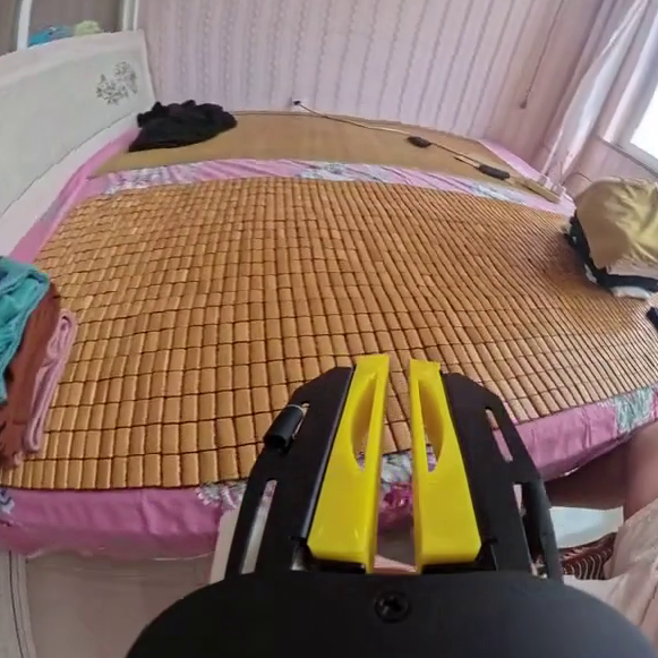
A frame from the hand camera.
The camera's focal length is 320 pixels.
In this image, the depth of the spot at (180, 288) is roughly 60.3 cm.
Between the spot at (642, 475) and the spot at (639, 251), the distance is 64.5 cm.
Between the spot at (642, 475) and the spot at (622, 361), the nearer to the camera turns out to be the spot at (642, 475).
Looking through the camera, the spot at (639, 251) is about 60.3 cm away.
From the spot at (413, 91) to the spot at (208, 395) it is 227.9 cm.
The z-distance from the camera to the spot at (208, 395) is 45.1 cm.
